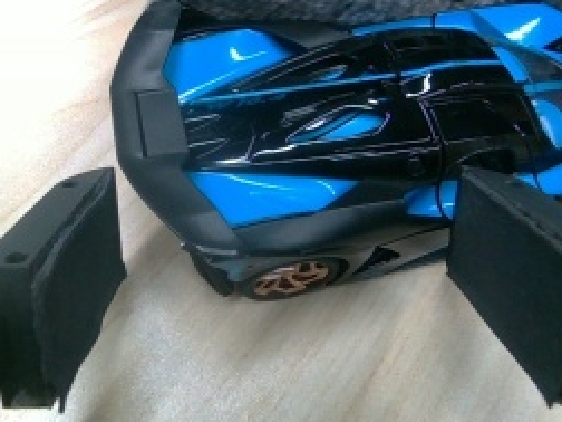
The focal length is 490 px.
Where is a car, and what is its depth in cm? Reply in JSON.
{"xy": [304, 128], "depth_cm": 10.4}
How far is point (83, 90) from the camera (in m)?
0.145
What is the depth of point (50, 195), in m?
0.085
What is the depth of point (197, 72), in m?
0.104
